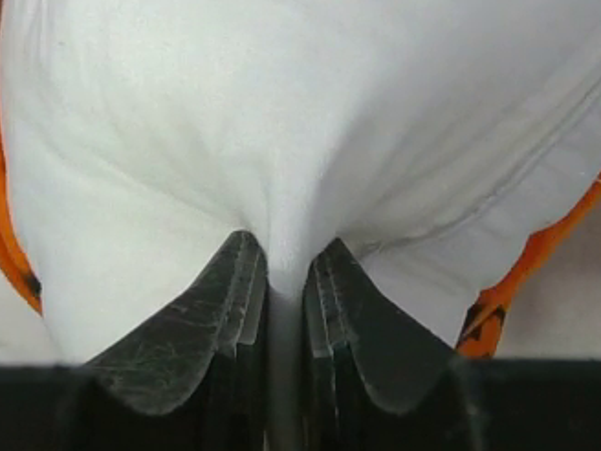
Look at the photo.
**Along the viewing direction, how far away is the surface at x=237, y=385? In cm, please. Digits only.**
7.3

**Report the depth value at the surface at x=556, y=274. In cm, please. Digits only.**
40.9

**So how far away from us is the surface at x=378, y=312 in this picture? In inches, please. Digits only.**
3.9

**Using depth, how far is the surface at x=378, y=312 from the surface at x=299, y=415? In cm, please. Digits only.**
2.9

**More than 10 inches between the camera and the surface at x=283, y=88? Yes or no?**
no

